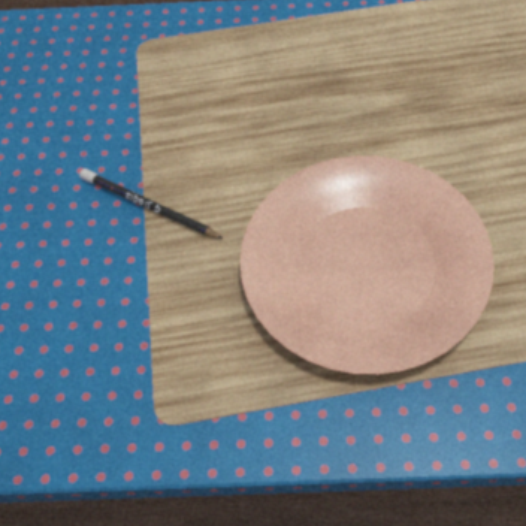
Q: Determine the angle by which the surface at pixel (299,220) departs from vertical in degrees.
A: approx. 68 degrees
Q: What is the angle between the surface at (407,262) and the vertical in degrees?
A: approx. 90 degrees
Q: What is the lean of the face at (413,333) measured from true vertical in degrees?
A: approx. 67 degrees
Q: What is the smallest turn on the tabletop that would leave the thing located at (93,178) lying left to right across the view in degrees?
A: approx. 31 degrees
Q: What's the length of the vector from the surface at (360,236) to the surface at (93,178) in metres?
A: approx. 0.242 m
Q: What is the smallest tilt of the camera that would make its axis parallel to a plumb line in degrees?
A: approx. 31 degrees
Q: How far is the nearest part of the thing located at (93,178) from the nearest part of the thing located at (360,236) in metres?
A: approx. 0.027 m
